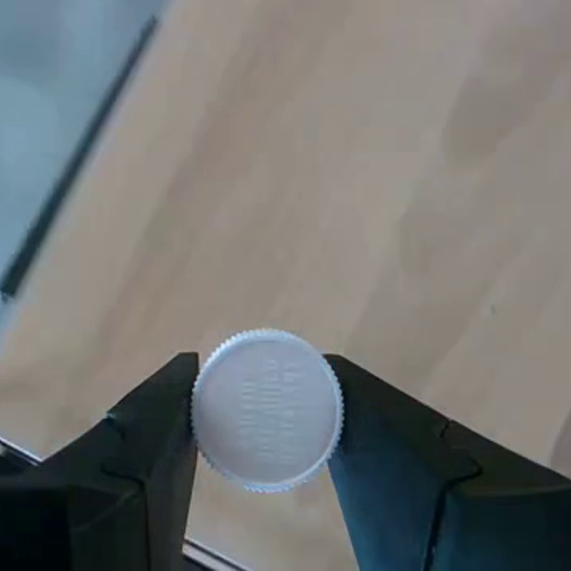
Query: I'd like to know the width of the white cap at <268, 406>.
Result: It measures about 2.3 cm.
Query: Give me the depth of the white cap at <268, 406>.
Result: It's 8.0 cm away.
